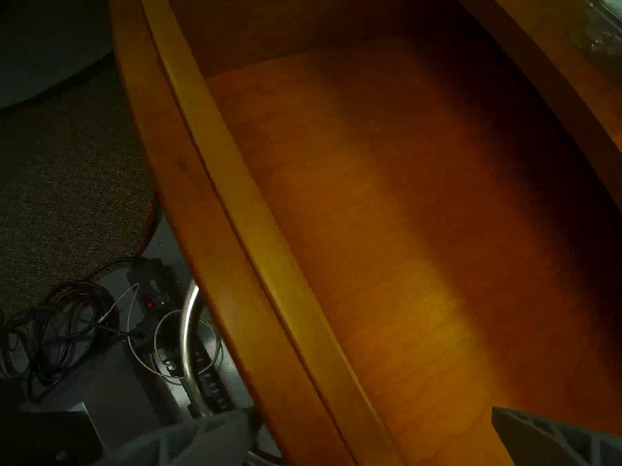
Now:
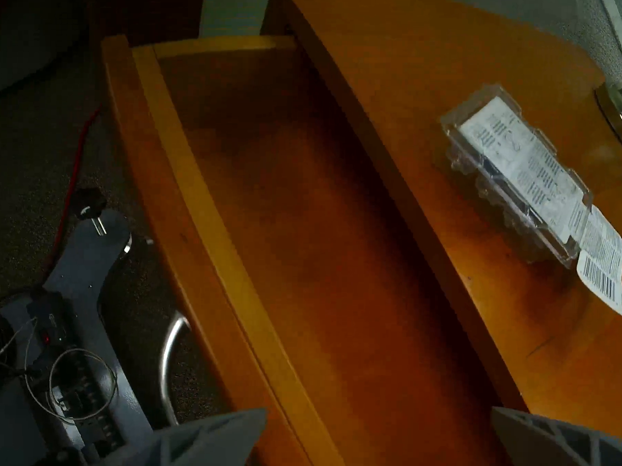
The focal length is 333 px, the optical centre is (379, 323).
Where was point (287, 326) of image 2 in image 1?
[408, 249]
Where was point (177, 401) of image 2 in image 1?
hidden
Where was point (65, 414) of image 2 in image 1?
[171, 373]
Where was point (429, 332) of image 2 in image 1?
[564, 257]
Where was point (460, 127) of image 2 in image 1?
[604, 0]
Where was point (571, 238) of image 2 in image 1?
out of view
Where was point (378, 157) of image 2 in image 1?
[510, 38]
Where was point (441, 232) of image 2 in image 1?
[598, 112]
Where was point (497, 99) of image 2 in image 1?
out of view
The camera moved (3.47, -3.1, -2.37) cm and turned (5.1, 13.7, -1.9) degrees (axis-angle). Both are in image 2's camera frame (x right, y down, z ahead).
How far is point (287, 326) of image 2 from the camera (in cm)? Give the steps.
In image 1: (408, 249)
Lens distortion: small
With the camera's turn undone = (408, 249) rotated by (-5.1, -13.7, 1.9) degrees = (330, 279)
Parallax in y = 279 − 326 = -47 px
Pixels from centre = 279 − 323 = -44 px
Depth = (focal length × move down − pixels from centre × move ahead) ÷ parallax = (333 × (-3.1) − (-44) × (-2.37)) ÷ (-47) = (-1032.3 − 104.28) ÷ (-47) = -1136.58 ÷ (-47) = 24.2 cm
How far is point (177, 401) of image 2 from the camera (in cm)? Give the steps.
In image 1: hidden, so can't triangulate
Depth ≈ 61.8 cm
